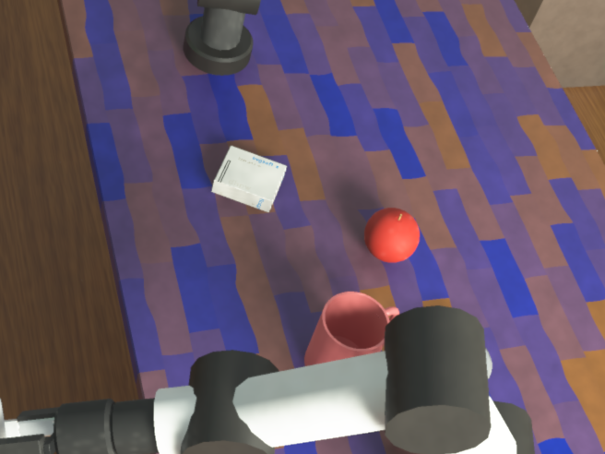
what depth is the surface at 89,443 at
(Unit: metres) 1.04 m
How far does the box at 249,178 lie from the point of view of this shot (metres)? 1.44 m
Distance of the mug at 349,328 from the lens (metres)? 1.33 m
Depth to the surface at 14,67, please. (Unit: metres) 2.39 m
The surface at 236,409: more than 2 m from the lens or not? nope
